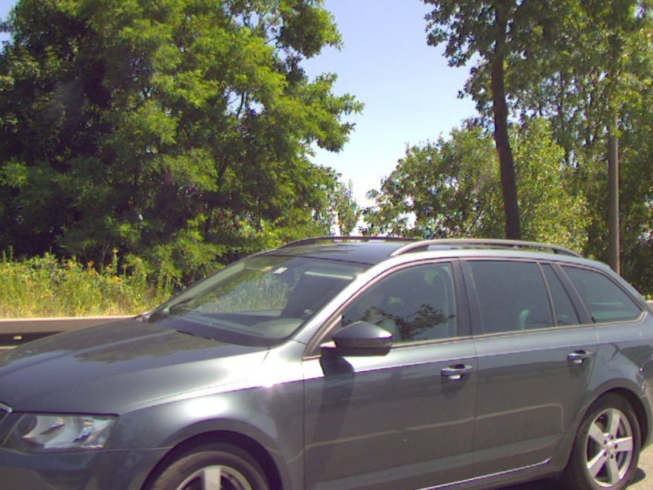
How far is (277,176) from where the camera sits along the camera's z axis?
852 inches

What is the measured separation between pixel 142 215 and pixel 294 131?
4532mm

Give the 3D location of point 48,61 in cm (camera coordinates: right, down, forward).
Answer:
(-772, -490, 2056)

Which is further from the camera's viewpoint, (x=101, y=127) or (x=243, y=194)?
(x=101, y=127)

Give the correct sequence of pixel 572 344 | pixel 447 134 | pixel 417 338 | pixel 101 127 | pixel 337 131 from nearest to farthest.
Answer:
pixel 417 338 → pixel 572 344 → pixel 101 127 → pixel 337 131 → pixel 447 134

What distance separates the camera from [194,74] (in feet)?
65.1

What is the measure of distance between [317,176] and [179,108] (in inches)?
212

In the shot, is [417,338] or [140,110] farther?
[140,110]

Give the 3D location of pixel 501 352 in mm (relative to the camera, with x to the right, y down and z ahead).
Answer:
(918, 553, 4350)

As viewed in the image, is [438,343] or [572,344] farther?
[572,344]

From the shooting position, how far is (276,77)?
20.2m

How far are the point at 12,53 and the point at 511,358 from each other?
20.7m

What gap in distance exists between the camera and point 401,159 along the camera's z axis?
2854 cm

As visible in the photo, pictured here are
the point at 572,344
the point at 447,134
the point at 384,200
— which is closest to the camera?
the point at 572,344

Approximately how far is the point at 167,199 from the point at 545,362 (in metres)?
15.8

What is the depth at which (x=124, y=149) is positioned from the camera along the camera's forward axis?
18.2 meters

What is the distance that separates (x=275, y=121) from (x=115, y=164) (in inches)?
170

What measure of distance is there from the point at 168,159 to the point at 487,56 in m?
9.67

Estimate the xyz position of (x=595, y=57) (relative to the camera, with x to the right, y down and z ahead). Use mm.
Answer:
(3412, -2334, 10577)

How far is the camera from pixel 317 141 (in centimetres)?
2307

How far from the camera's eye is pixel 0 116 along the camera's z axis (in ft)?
65.4

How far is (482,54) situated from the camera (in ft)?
32.5

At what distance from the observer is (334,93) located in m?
23.8
